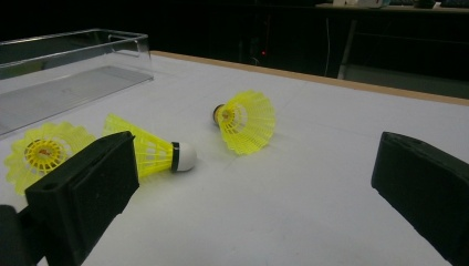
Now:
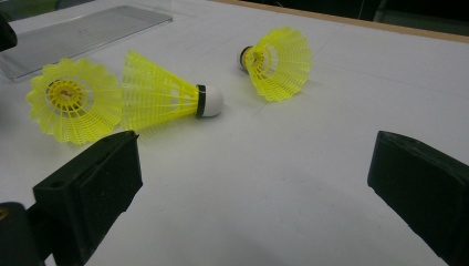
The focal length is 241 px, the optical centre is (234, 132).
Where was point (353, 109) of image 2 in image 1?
[315, 159]
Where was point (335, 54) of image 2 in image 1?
[299, 109]
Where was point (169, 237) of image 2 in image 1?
out of view
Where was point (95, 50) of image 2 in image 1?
[77, 108]
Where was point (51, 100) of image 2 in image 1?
[29, 160]
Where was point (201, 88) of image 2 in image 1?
[176, 145]
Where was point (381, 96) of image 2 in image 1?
[338, 147]
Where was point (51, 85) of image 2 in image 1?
[30, 146]
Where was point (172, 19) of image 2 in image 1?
[153, 78]
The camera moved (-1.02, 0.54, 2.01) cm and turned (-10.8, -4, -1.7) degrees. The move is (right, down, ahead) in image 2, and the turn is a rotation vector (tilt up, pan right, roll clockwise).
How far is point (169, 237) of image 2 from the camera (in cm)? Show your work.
In image 1: out of view, so can't triangulate
Depth by eye ≈ 13.6 cm
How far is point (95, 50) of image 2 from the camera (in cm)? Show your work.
In image 1: (77, 108)
Lens distortion: small
With the camera's turn undone = (77, 108) rotated by (10.8, 4, 1.7) degrees = (96, 58)
Shift in y = 58 - 50 = 8 px, too small to triangulate
Depth by eye ≈ 32.4 cm
